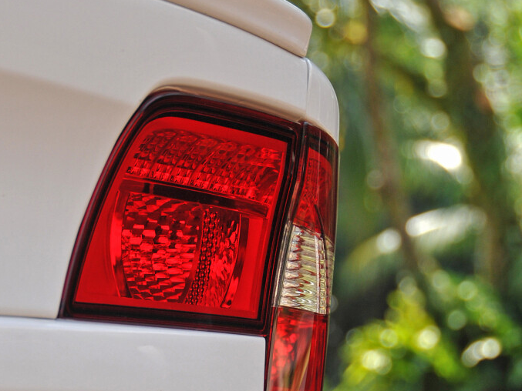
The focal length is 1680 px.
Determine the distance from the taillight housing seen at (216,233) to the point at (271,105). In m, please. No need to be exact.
0.1

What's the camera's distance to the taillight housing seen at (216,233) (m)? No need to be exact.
1.3

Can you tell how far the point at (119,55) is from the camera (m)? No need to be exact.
1.2

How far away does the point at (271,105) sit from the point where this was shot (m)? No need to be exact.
1.3

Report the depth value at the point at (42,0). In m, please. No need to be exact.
1.2

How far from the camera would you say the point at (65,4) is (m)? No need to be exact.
1.2

